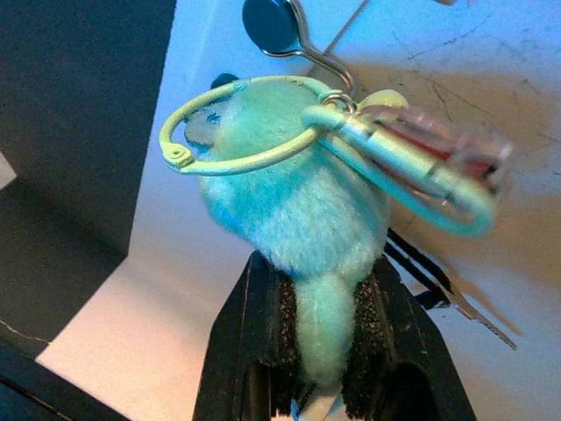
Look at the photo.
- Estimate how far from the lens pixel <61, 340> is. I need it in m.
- 0.556 m
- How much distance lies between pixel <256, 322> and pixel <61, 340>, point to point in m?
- 0.624 m
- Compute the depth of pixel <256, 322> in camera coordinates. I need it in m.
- 0.068 m
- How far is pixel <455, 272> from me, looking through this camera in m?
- 0.154 m
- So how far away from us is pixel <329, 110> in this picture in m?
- 0.075 m
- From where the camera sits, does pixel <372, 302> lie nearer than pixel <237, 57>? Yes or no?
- yes
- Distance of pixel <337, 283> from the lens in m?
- 0.074 m
